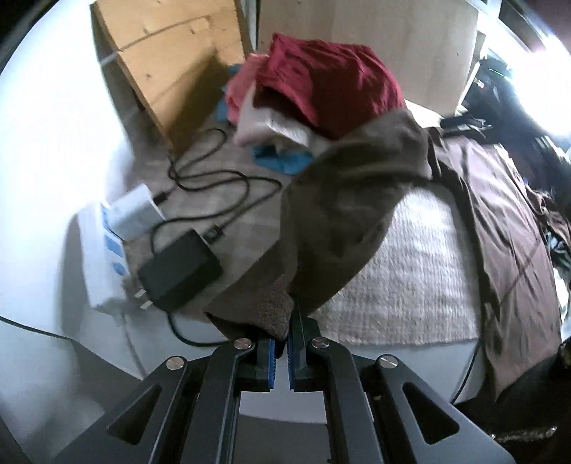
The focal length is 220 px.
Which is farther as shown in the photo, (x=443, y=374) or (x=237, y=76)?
(x=237, y=76)

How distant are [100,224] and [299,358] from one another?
0.219 m

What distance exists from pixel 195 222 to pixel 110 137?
0.167 meters

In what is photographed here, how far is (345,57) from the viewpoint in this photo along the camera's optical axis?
24.1 centimetres

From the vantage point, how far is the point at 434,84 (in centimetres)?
33.7

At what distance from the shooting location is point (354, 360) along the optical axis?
0.069 metres

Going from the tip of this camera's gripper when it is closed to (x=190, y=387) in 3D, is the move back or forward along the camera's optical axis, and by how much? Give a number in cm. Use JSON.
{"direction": "back", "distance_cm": 7.3}

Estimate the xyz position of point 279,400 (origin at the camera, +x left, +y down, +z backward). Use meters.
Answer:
(0.004, 0.140, -0.156)

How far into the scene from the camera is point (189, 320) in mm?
183

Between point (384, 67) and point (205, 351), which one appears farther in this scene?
point (384, 67)

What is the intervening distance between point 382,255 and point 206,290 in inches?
7.31

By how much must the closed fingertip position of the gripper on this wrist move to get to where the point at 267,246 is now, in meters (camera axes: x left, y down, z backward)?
(0.016, -0.029, -0.087)

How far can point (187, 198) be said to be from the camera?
0.242 metres

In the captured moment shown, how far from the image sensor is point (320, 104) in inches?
8.88

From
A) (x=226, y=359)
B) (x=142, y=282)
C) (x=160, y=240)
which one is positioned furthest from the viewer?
(x=160, y=240)

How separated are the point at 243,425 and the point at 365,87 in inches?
15.79

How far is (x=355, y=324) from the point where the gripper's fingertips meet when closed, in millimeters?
101

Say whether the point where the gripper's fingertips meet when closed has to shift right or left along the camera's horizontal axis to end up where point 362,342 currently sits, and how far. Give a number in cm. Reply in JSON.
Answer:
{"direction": "right", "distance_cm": 7.4}

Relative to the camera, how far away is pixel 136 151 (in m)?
0.244

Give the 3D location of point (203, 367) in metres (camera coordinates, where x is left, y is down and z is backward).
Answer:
(0.029, 0.046, -0.066)

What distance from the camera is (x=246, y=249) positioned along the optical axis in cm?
21.6

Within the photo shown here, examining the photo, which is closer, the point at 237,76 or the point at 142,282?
the point at 142,282

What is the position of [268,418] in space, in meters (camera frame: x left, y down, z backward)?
(0.014, 0.157, -0.147)

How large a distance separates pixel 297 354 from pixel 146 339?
18.0 centimetres

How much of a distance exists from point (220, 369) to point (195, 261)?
4.91 inches

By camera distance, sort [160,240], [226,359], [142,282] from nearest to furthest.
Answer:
[226,359]
[142,282]
[160,240]

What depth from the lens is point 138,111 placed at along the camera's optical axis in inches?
8.59
